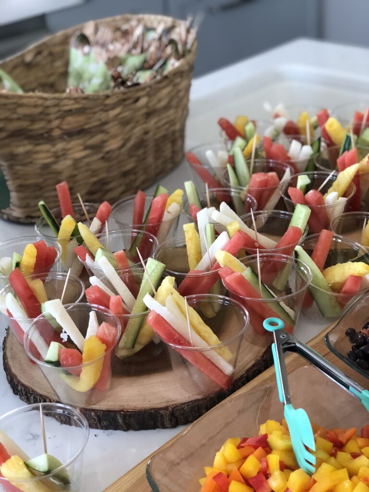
Measure how far the white jicama stick located at column 184, row 329 and pixel column 0, row 114 are from each other.
406 millimeters.
Measure how far the fruit and veggie cup located at column 208, row 357 and the wood slice platter located at column 139, row 388 are from each other.
84 millimeters.
Measure how far the wooden skewer located at column 188, row 322 and the clear plastic cup located at column 80, row 374 are from each other.
117 millimeters.
Measure how far pixel column 95, row 407 and pixel column 166, row 330 are from each other.
105 millimeters.
depth from camera for the white jicama stick located at column 184, row 329
948 millimeters.
How far away from the viewer does the fruit and veggie cup located at column 208, row 357 sit?
938 millimeters.
